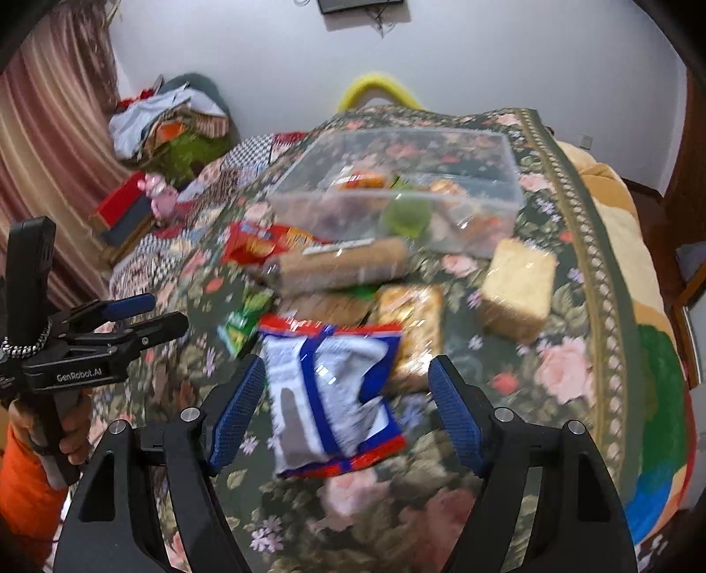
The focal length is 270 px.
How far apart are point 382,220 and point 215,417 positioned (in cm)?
22.1

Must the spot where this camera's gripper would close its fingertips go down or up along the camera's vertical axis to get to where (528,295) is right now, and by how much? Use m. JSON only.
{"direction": "up", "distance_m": 0.035}

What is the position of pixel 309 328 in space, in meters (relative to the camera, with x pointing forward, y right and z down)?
(0.166, -0.022, 0.022)

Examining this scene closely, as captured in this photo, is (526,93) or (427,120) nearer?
(427,120)

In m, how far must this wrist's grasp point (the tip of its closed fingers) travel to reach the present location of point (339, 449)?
0.048

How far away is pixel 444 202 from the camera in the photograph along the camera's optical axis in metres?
0.204

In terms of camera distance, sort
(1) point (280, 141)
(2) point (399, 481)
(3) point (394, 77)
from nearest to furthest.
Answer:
(2) point (399, 481), (1) point (280, 141), (3) point (394, 77)

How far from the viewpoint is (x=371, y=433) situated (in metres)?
0.141

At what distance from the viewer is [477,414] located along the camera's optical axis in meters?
0.067

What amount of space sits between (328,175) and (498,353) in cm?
31.7

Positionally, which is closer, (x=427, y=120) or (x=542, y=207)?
(x=542, y=207)

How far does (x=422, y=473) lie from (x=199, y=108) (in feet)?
5.579

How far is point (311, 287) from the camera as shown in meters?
0.208

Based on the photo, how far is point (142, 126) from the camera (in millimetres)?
979

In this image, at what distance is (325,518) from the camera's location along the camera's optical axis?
4.91 inches

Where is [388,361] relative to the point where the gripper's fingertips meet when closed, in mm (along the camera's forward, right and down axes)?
(22, 24, 3)

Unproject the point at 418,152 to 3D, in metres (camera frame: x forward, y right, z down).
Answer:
(0.324, 0.100, -0.189)

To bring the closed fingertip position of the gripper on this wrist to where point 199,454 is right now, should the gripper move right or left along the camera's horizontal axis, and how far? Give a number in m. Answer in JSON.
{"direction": "left", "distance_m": 0.039}

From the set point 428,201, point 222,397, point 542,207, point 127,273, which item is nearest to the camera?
point 222,397

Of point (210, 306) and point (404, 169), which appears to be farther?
point (404, 169)

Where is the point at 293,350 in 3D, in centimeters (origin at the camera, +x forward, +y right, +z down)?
(14.3, -2.8, 3.1)

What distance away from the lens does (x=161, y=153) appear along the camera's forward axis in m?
1.111

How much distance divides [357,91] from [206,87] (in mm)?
898

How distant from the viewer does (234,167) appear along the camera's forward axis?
35.01 inches

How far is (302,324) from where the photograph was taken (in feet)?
0.566

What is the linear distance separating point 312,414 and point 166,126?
5.274 ft

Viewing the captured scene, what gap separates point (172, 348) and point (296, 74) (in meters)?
1.486
